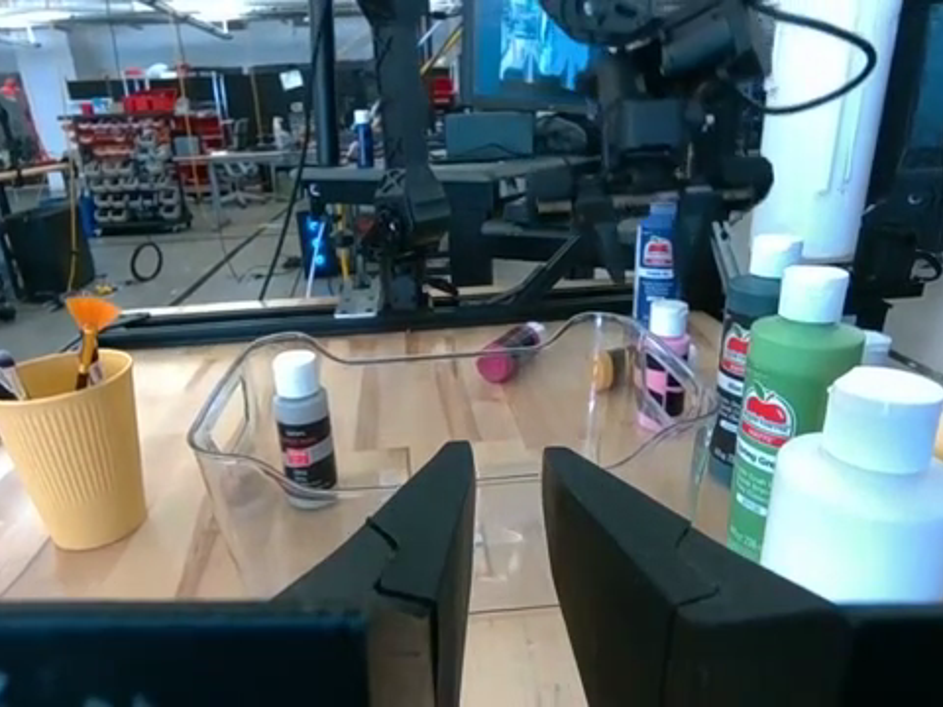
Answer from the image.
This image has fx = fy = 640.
end effector to the pink bottle located at column 668, row 313 axial - 383 millimeters
left/right shift for the orange-tipped brush located at column 93, row 311 - 218 millimeters to the left
forward distance from fingertips along the approach axis to the orange-tipped brush located at column 93, row 311 - 257 millimeters
the pink bottle located at column 668, row 313 L-R distance from jaws - 160 millimeters to the right
